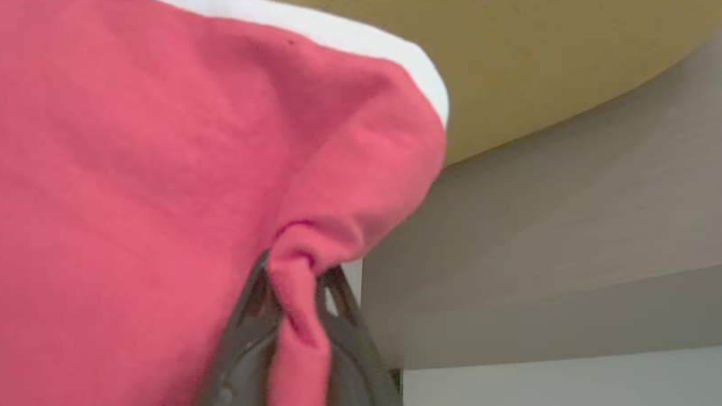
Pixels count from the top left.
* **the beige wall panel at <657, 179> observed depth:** 461mm
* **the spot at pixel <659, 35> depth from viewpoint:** 437mm
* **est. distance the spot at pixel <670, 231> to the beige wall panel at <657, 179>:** 54mm
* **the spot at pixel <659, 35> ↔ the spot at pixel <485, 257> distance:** 264mm
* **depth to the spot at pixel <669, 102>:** 482mm
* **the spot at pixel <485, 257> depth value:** 538mm
